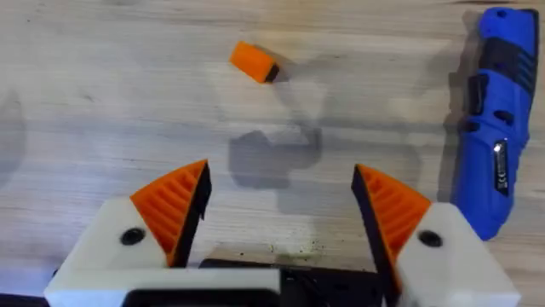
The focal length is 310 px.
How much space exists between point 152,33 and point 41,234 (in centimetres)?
26.6

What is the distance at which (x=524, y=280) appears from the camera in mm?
338

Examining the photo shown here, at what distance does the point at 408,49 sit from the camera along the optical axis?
0.291 meters

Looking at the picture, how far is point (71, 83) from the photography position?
1.038 ft

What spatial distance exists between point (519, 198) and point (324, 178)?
7.84 inches

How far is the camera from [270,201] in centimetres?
33.4

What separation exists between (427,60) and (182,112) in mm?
242

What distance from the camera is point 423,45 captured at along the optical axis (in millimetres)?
289

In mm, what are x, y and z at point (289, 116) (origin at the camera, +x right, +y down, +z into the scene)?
(13, -33, 311)

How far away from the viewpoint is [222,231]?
346mm

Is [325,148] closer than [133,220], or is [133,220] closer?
[133,220]

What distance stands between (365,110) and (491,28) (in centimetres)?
12.1

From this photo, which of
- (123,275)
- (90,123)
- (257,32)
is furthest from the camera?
(90,123)

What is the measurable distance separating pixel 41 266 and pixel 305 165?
0.336m

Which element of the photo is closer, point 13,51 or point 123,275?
point 123,275

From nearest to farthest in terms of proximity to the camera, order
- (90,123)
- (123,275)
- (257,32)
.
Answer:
(123,275) < (257,32) < (90,123)

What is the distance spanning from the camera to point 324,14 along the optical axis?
0.288 metres

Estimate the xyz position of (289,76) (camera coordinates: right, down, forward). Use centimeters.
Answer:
(1.3, -7.1, 30.2)

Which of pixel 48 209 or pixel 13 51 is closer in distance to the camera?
pixel 13 51

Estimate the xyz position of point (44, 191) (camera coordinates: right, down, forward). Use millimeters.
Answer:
(-258, 47, 347)

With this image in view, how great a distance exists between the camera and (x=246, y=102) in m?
0.311

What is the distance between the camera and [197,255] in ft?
1.163

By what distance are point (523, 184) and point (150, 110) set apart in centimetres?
38.5
